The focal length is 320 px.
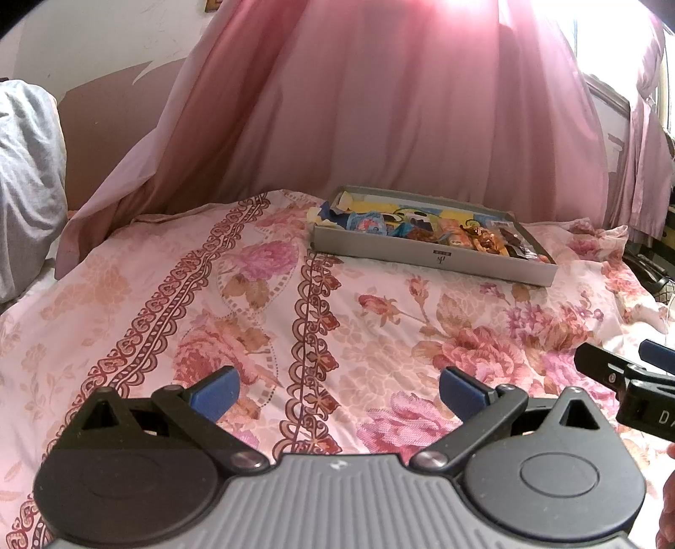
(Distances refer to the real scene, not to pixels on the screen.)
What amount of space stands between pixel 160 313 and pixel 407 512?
32.4cm

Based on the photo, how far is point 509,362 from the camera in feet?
1.080

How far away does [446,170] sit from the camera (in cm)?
67.0

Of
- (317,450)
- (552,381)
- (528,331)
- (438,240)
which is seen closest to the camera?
(317,450)

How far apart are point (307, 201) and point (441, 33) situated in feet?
1.588

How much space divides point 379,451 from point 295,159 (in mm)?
563

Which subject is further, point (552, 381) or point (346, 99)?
point (346, 99)

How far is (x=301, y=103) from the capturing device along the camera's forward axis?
520 mm

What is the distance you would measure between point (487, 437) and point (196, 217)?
53.4 centimetres

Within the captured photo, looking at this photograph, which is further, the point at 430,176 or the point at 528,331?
the point at 430,176

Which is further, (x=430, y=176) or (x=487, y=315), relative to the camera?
(x=430, y=176)

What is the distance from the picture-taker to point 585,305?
1.256ft

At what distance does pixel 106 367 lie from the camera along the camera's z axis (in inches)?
8.61

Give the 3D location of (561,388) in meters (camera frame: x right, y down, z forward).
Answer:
(0.267, 0.114, 0.296)

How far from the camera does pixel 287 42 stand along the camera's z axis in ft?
1.441

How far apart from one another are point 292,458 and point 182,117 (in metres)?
0.537

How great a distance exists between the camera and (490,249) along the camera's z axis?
0.399 meters

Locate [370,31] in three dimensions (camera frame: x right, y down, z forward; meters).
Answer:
(0.068, -0.581, 0.511)

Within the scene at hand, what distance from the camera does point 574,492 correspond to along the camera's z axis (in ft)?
0.118

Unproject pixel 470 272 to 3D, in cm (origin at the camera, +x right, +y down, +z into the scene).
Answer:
(17.2, -2.8, 38.8)

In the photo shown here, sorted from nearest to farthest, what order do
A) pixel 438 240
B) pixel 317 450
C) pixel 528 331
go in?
pixel 317 450 < pixel 528 331 < pixel 438 240

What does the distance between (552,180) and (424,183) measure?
1.018 ft

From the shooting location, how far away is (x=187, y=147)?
47.7cm
